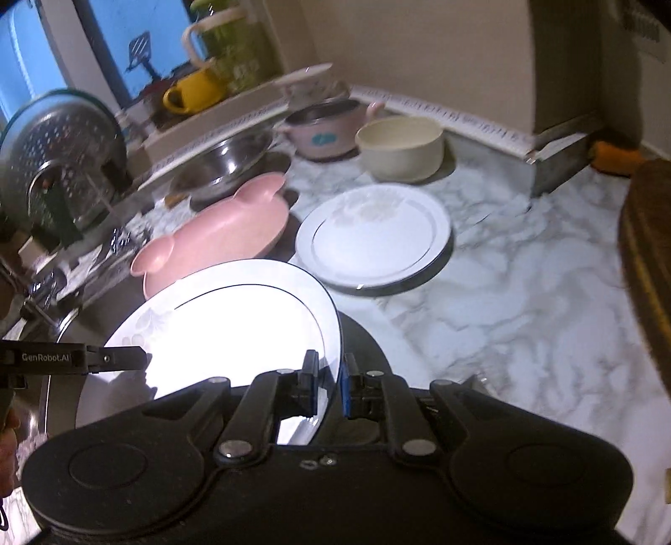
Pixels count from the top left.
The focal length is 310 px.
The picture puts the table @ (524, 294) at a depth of 0.226 metres.
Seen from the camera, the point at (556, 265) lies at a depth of 0.234 metres.
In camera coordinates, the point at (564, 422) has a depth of 0.152 metres.
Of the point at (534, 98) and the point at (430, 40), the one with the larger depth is the point at (430, 40).
